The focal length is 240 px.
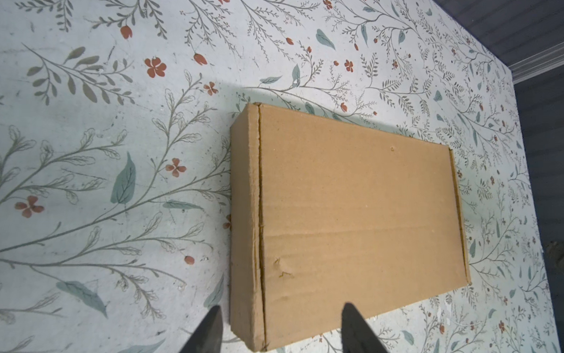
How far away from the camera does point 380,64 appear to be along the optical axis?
359 mm

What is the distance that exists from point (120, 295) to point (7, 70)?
15.3 cm

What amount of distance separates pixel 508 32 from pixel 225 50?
0.755 metres

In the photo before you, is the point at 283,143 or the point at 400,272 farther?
the point at 400,272

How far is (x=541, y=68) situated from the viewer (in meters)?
0.663

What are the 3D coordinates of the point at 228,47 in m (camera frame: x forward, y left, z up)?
(0.236, 0.052, 0.117)

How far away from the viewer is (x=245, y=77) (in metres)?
0.240

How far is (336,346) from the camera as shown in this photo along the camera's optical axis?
0.782ft

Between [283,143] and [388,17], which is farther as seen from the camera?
[388,17]

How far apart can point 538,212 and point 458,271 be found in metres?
0.577

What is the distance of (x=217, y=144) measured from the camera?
214 millimetres

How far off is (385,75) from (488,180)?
1.035ft

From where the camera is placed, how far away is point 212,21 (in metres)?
0.232

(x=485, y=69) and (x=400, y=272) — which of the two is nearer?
(x=400, y=272)

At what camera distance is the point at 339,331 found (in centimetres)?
24.2

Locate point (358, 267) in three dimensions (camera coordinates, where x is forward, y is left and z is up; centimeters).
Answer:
(20.3, -6.5, -7.2)

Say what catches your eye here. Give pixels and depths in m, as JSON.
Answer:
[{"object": "box", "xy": [353, 222], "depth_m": 0.210}]

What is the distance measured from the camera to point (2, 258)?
138 millimetres
